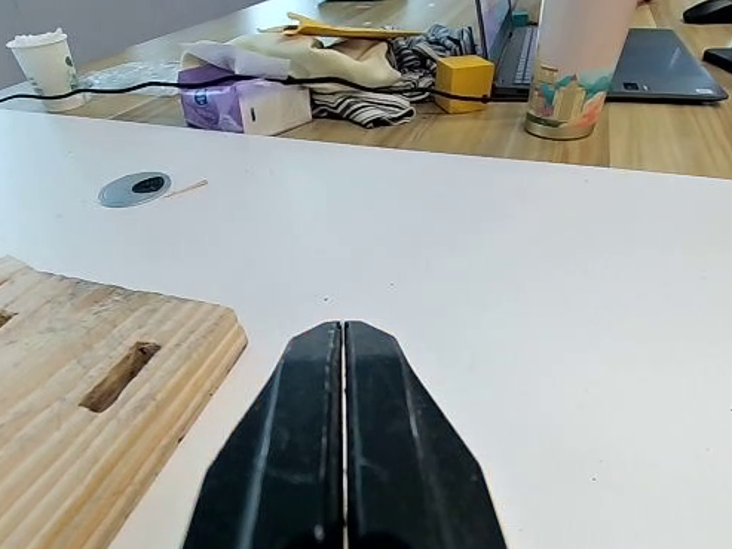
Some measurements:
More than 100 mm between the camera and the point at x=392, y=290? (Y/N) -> Y
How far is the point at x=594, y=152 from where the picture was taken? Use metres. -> 0.427 m
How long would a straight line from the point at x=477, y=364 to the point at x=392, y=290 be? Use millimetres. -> 71 mm
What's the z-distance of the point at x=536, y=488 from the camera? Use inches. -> 6.5 in
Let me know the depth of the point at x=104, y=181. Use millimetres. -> 404 mm
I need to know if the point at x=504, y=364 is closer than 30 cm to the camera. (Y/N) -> Y
